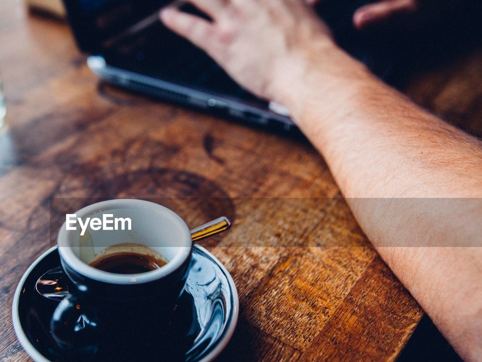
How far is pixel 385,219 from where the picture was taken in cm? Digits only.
41.8
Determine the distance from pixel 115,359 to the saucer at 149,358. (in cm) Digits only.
1.8
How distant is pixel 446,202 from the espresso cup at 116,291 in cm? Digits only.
21.1
